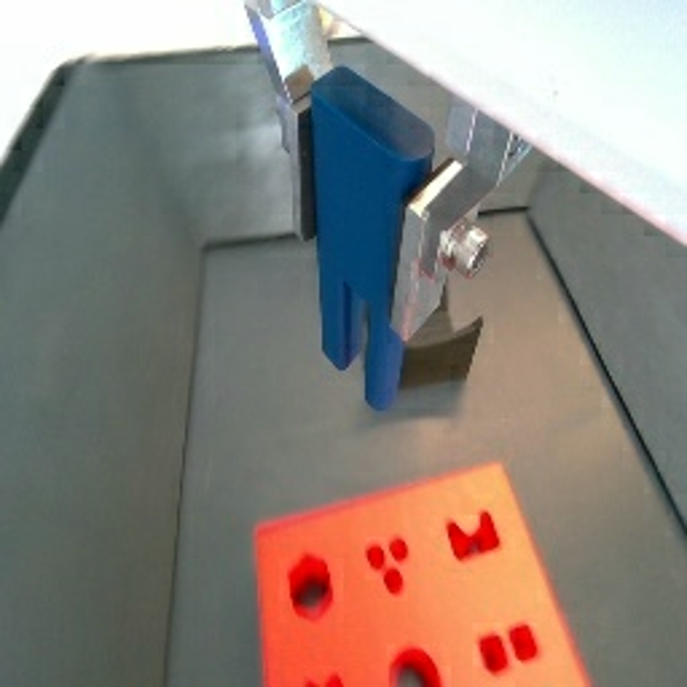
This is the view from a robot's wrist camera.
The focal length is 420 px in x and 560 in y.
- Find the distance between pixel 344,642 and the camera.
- 318 millimeters
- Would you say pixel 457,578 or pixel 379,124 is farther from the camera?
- pixel 457,578
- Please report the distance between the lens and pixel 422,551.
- 351 millimeters
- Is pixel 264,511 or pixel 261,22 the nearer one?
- pixel 261,22
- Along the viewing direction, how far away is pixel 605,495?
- 427 millimeters
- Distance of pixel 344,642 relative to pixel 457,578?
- 99 millimeters
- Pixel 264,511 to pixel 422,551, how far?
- 161 millimeters
